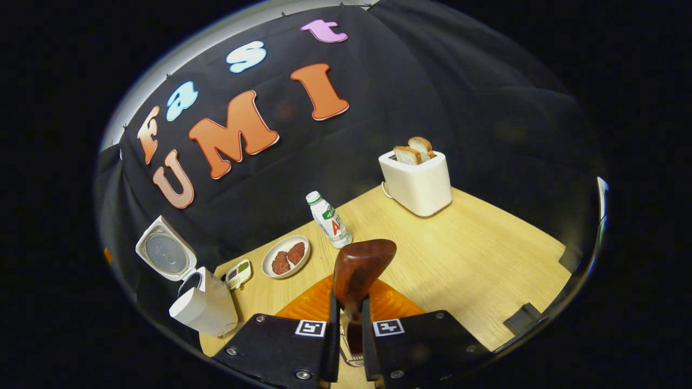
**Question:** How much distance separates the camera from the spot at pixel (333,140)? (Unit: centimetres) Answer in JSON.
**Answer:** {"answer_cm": 66.5}

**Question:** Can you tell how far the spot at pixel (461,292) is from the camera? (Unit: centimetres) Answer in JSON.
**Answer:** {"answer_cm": 21.1}

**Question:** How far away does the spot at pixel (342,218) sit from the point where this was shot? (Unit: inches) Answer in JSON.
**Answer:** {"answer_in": 24.9}

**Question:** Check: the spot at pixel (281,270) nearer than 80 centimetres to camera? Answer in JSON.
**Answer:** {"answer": true}

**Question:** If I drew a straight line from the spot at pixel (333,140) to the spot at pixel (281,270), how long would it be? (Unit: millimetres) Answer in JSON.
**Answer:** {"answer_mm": 579}

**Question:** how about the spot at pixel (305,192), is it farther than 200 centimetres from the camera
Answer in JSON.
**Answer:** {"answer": false}

